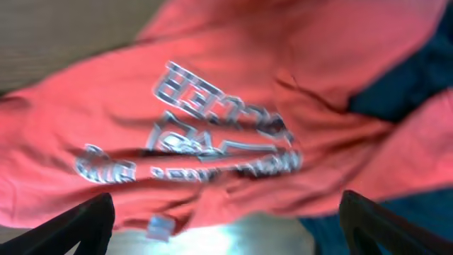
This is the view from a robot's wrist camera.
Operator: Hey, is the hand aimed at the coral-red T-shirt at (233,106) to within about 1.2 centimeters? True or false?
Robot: false
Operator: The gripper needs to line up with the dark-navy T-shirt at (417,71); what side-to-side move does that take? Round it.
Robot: 23 centimeters to the right
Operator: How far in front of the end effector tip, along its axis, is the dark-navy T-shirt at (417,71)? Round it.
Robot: around 21 centimeters
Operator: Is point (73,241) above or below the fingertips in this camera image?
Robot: below
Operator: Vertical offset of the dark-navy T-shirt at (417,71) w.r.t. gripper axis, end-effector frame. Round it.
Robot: 2 centimeters up
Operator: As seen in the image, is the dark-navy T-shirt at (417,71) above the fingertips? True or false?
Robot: true
